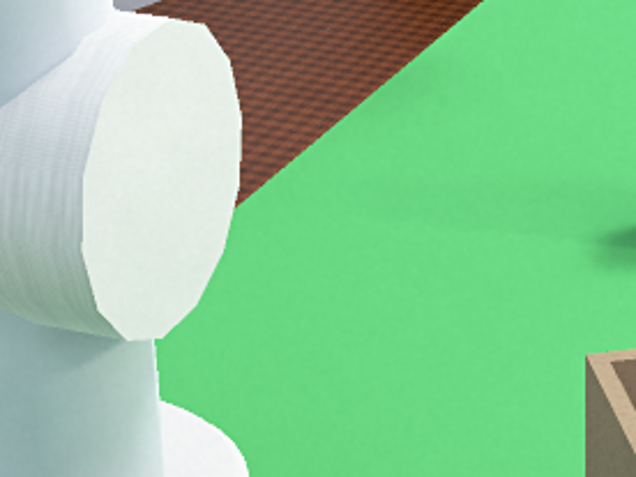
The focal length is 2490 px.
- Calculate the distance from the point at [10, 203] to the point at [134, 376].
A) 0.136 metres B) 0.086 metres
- B
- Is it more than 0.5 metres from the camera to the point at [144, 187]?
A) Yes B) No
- A
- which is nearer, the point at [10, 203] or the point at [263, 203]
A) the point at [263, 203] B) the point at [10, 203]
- B
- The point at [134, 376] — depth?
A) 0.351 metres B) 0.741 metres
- B
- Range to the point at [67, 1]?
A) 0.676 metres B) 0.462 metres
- A
